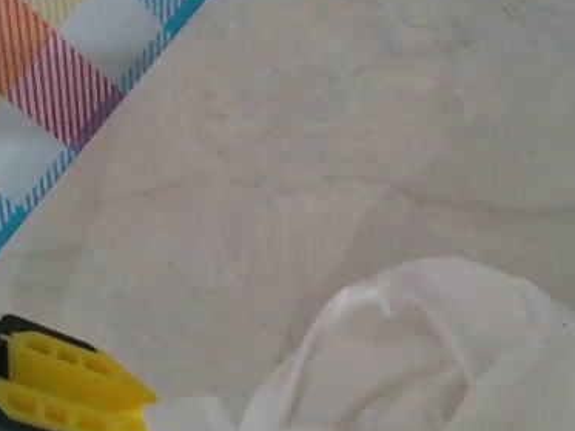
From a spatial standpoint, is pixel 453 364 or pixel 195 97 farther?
pixel 195 97

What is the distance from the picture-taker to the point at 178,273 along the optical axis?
17.98 inches

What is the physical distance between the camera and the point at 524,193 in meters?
0.345

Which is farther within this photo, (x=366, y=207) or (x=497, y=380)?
(x=366, y=207)

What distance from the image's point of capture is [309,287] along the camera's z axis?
0.386 metres

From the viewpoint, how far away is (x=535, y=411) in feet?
0.822

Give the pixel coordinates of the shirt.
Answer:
[455, 351]

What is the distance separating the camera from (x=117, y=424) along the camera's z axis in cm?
19.6

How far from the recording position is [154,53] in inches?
27.75

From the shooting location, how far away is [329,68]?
1.598ft

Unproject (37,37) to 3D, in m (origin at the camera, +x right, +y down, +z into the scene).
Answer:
(-0.254, -0.180, 0.617)

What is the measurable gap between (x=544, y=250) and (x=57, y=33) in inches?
20.58

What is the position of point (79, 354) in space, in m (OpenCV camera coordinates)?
(-0.082, 0.055, 0.230)

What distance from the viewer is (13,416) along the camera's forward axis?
17.3cm

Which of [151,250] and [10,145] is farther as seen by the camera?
[10,145]

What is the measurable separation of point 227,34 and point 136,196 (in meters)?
0.181

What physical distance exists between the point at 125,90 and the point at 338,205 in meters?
0.388

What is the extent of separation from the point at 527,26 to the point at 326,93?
0.143 metres
